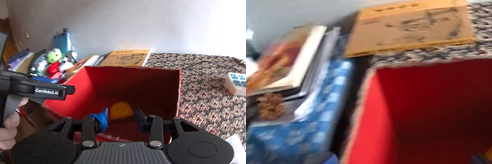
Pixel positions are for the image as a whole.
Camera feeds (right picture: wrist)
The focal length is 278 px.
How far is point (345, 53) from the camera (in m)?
0.544
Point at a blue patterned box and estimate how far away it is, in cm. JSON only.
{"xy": [298, 130], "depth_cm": 44.2}
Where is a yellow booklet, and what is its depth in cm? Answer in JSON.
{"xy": [414, 25], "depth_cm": 56.0}
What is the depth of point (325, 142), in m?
0.417
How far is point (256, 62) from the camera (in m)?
0.595
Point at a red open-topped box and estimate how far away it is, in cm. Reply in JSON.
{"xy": [376, 119], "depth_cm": 28.5}
